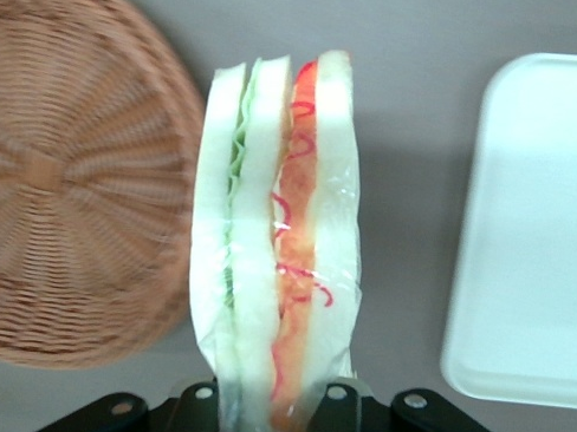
| closer to viewer pixel (365, 373) vs the sandwich | The sandwich |
